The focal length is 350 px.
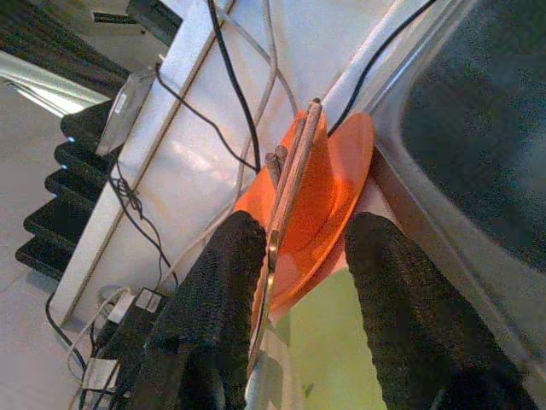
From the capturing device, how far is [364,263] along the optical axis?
9.0 centimetres

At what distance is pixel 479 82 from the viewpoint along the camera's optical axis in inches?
13.44

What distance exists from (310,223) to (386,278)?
0.231m

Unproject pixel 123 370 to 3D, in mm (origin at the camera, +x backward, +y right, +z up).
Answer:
(-529, -236, -255)

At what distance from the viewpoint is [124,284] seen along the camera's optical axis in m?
0.639

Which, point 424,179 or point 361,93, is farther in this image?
point 361,93

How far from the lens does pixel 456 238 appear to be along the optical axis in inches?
6.98

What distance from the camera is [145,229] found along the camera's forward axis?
22.24 inches

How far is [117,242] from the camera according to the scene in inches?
23.24

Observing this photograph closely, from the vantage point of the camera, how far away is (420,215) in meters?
0.214

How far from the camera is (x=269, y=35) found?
1.220ft

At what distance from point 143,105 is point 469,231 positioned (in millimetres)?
415

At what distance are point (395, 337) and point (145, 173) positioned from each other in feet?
1.660

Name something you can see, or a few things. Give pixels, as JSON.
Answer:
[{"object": "thin metal-tipped stick", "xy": [290, 179]}]

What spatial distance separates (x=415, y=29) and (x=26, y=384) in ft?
2.660

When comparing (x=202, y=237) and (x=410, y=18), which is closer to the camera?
(x=410, y=18)

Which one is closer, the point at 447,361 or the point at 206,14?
the point at 447,361

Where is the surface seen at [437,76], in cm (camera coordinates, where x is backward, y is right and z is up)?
(-34.0, 16.1, 12.8)
